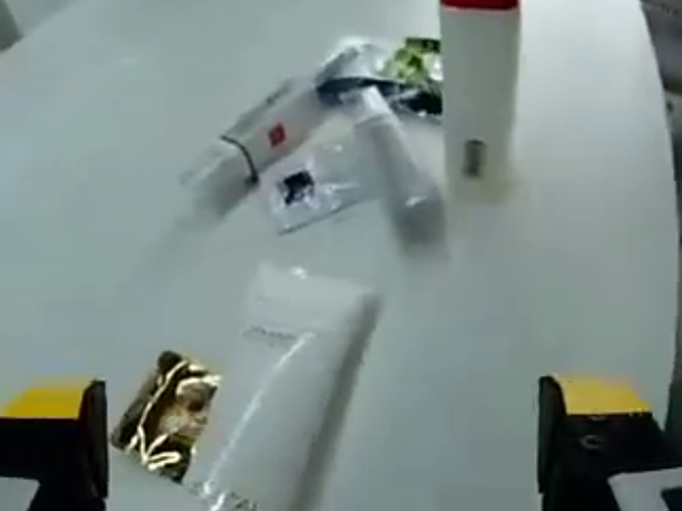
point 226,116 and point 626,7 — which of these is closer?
point 226,116

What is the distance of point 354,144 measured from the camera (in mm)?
304

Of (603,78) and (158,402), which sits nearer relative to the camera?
(158,402)

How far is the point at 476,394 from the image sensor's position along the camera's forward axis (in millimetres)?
192

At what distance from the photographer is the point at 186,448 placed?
19.3cm

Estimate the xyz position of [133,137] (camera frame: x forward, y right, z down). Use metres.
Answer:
(0.363, -0.188, -0.103)

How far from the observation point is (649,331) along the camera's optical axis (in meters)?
0.189

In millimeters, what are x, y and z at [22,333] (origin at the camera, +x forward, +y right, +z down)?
(248, -216, 62)

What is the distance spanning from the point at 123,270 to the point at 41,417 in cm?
20.8

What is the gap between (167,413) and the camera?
205mm

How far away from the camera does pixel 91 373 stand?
22.6 cm

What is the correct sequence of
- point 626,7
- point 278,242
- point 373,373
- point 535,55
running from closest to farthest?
point 373,373 < point 278,242 < point 535,55 < point 626,7

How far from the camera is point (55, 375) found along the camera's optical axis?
0.227 metres

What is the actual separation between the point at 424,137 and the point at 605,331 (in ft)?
0.580

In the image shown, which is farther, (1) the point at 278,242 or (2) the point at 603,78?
(2) the point at 603,78

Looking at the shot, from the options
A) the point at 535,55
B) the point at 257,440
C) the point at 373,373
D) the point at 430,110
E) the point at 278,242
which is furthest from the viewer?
the point at 535,55

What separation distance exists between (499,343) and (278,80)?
0.297 meters

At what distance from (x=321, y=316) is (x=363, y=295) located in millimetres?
27

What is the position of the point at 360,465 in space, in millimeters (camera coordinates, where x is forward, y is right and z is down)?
(182, 10, 93)

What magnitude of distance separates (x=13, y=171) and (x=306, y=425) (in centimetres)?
41.3

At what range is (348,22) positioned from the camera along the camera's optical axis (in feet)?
1.426

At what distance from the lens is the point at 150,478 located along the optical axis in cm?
18.7

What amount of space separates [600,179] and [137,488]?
31.9cm
